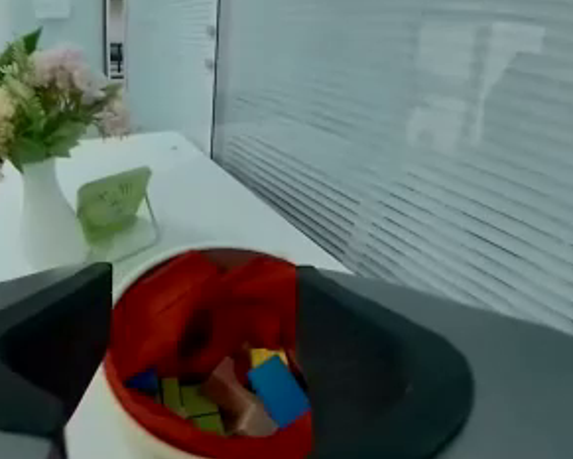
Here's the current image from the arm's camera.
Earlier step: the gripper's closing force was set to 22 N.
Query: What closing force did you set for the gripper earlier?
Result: 22 N
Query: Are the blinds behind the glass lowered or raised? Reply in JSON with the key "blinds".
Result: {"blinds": "lowered"}
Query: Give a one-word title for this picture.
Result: Tabletop
Query: camera to the spot at (48,8) distance pls
Tell me briefly.
Result: Roughly 1329 mm from the viewpoint.
Query: Any idea how far the spot at (377,190) is from the small green card stand near (115,201)? Tell me briefly.
Result: approx 440 mm
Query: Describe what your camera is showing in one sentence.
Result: Between two dark gripper fingers is a round container with a red lining and colourful blocks inside, on a white table with a vase of flowers and a green card on a stand, next to glass with blinds behind it.
